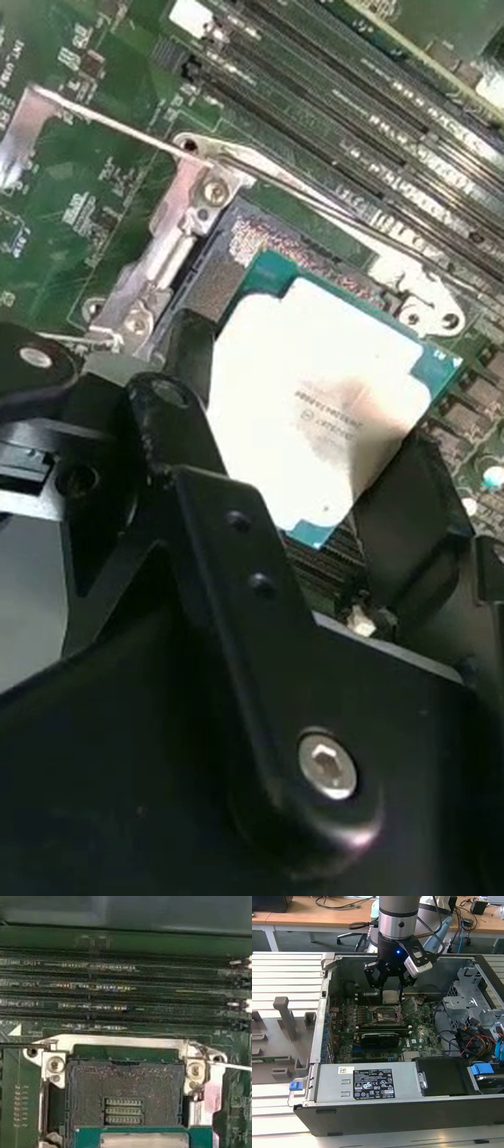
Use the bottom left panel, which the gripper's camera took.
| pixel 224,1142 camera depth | 9in |
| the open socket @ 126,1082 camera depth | 9in |
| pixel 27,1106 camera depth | 9in |
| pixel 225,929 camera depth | 9in |
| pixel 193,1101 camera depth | 9in |
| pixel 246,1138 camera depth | 10in |
